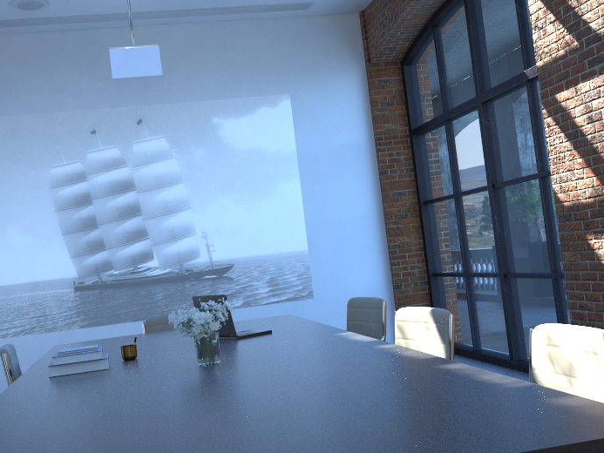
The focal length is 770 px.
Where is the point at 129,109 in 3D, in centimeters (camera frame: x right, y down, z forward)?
(-191, -130, 847)

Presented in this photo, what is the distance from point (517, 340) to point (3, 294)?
522cm

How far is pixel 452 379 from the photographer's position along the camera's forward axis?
102 inches

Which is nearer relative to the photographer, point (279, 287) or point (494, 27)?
point (494, 27)

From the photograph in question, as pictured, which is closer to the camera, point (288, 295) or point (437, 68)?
point (437, 68)

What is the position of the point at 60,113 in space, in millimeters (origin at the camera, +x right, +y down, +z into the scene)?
(-2629, -1229, 8313)

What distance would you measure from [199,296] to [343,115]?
4.63 metres

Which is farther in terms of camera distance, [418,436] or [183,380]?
[183,380]

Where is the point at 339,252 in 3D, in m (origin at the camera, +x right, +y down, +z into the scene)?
(0.43, 0.29, 8.88)

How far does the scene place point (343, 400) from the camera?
243cm

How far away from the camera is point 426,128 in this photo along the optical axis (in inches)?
337

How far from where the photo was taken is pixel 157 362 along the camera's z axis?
12.9ft

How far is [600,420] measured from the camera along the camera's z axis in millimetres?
1855

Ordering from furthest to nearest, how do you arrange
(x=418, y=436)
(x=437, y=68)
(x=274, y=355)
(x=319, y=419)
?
(x=437, y=68) → (x=274, y=355) → (x=319, y=419) → (x=418, y=436)

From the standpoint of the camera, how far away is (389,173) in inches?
352

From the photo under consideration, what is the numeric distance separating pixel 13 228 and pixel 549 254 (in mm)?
5396

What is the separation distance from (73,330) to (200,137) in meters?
2.53

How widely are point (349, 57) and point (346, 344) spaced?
19.0ft

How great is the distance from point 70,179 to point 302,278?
9.13 feet

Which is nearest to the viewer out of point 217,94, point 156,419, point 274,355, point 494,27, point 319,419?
point 319,419

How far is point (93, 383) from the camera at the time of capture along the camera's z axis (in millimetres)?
3435

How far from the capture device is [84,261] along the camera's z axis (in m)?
8.27

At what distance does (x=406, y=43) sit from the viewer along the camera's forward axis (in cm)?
864
